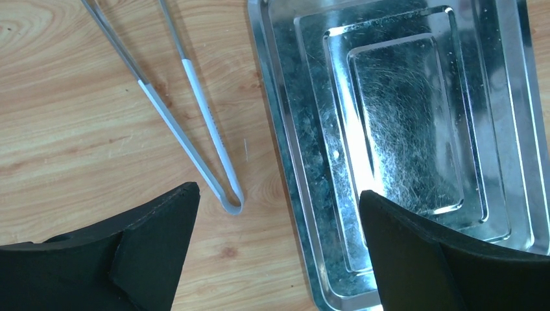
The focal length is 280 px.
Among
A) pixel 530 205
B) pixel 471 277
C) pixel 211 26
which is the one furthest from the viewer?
pixel 530 205

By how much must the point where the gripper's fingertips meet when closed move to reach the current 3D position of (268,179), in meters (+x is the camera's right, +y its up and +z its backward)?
(-0.010, -0.002, -0.127)

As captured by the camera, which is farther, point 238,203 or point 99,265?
point 238,203

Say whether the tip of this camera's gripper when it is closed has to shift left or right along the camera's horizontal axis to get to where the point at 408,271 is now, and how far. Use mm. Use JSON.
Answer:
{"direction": "right", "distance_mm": 43}

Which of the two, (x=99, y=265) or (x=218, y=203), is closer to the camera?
(x=99, y=265)

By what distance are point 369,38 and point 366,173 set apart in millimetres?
131

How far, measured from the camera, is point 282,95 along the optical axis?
26.7 cm

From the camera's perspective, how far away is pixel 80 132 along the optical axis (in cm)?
26.5

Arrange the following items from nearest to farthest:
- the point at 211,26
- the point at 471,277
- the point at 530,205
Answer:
1. the point at 471,277
2. the point at 211,26
3. the point at 530,205

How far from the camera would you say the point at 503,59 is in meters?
0.274

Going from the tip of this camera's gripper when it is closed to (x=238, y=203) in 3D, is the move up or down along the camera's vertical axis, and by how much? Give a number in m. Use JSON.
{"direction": "down", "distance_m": 0.026}

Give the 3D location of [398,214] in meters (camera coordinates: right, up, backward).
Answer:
(0.044, -0.021, -0.104)

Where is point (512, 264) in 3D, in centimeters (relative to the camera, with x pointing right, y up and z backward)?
(4.3, -2.0, -5.1)

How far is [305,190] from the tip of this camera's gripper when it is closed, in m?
0.130

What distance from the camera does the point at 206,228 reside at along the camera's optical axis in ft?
0.909

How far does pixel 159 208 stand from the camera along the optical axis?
105 millimetres

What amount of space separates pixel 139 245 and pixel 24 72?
0.918 ft

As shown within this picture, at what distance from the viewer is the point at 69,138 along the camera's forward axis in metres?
0.265

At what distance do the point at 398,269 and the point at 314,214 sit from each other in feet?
0.592

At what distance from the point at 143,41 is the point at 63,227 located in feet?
0.646

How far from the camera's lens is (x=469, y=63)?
27.4cm

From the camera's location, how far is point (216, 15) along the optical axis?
263 millimetres

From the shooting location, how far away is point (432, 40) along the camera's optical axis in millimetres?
271

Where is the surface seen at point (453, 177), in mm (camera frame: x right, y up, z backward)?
(176, -20, -282)

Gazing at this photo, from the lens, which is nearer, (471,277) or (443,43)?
(471,277)

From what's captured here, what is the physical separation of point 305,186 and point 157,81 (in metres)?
0.174
